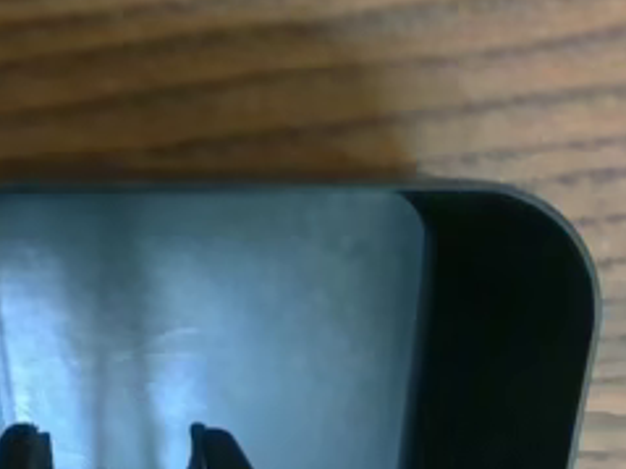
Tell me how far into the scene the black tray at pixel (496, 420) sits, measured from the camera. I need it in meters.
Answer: Roughly 0.16 m from the viewpoint.
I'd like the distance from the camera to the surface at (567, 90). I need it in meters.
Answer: Its depth is about 0.18 m.
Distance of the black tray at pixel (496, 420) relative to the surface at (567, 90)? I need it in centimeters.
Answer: 6 cm
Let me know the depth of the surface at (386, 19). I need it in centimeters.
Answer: Depth: 16 cm.
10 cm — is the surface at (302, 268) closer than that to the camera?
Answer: No
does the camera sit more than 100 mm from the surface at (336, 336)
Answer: Yes
